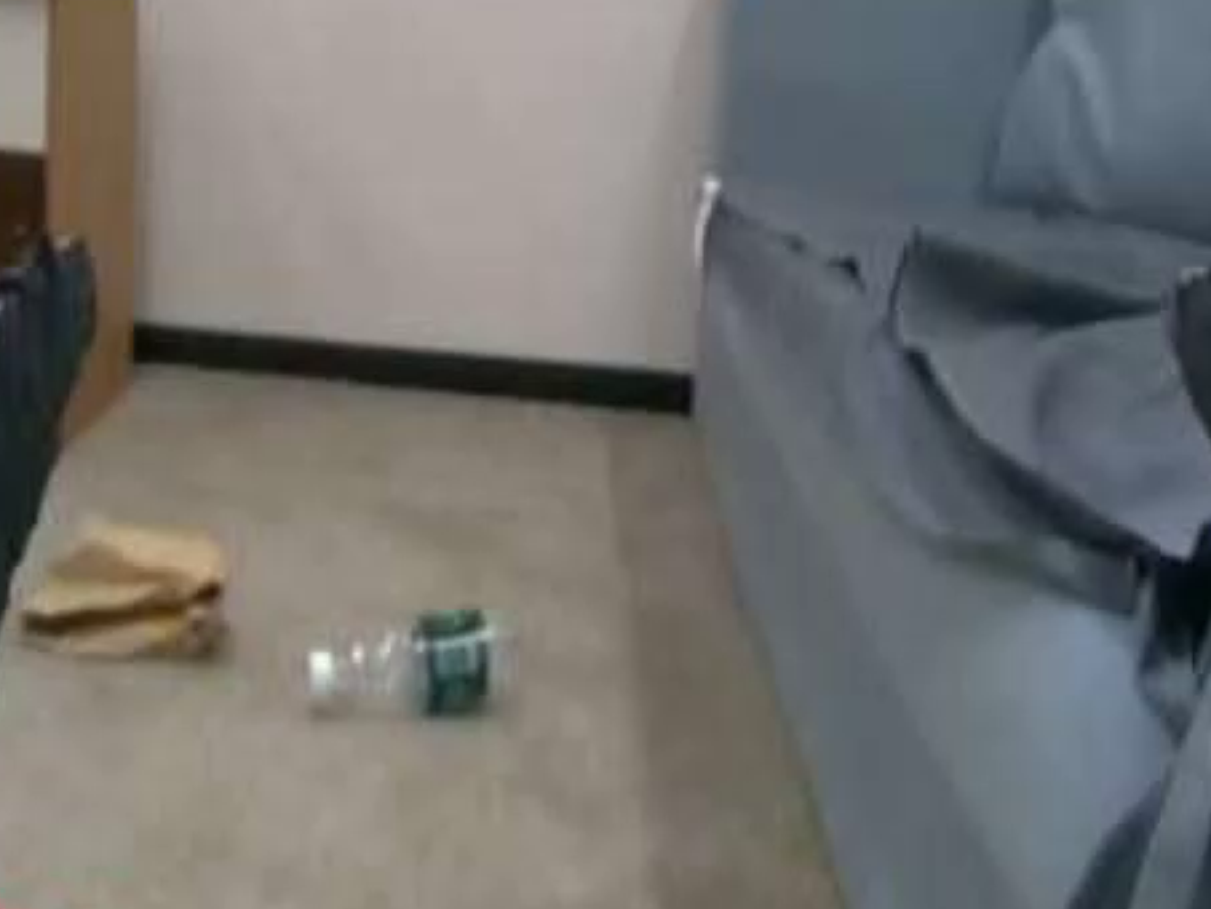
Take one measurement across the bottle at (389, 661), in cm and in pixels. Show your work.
Real size ≈ 15.2 cm
Edge pixels: (308, 661), (490, 661)
Size in the image = 490 - 308 = 182 px
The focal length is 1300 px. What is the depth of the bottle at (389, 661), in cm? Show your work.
Depth = focal length * real size / size in the image = 1300 * 15.2 / 182 = 108.6 cm
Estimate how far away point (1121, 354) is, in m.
0.79
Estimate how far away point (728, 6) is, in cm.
176.5
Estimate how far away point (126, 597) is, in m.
1.13
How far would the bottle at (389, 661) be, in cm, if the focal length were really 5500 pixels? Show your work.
Depth = focal length * real size / size in the image = 5500 * 15.2 / 182 = 459.3 cm
